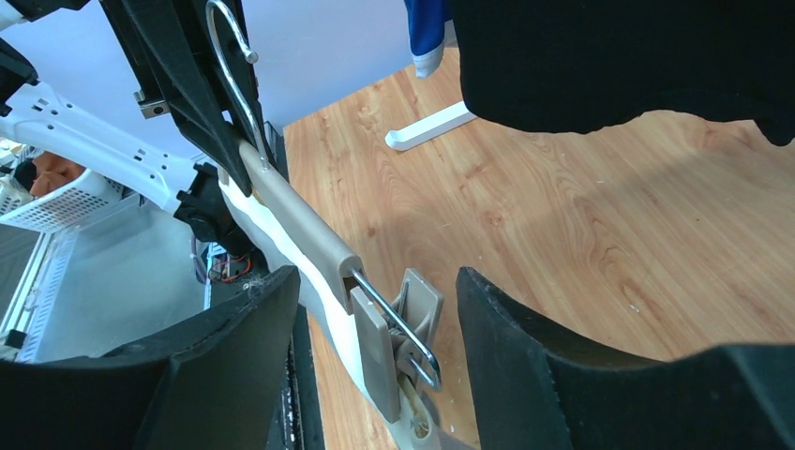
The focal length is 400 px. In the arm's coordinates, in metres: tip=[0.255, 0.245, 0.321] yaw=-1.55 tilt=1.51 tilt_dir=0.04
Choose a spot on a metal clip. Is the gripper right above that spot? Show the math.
Metal clip: pixel (396, 335)
Going straight down, the gripper lands at: (491, 427)
Error right in the image ≈ 0.005 m (measured parallel to the ground, though from here the point appears left of the landing spot)
Error up in the image ≈ -0.021 m (measured parallel to the ground, though from here the point appears above the landing spot)
Image right, in the arm's axes = (cos(yaw), sin(yaw)) = (cos(-1.55), sin(-1.55)) = (0.021, -1.000)
Image up, in the arm's axes = (-sin(yaw), cos(yaw)) = (1.000, 0.021)
Move = error right * image right + error up * image up = 0.005 * (0.021, -1.000) + (-0.021) * (1.000, 0.021) = (-0.021, -0.005) m
New position = tip + move = (0.255, 0.245) + (-0.021, -0.005) = (0.234, 0.240) m
Length of the move = sqrt((-0.021)^2 + (-0.005)^2) = 0.022 m
Lined up (within 0.02 m)? 0.022 >= 0.02, so no
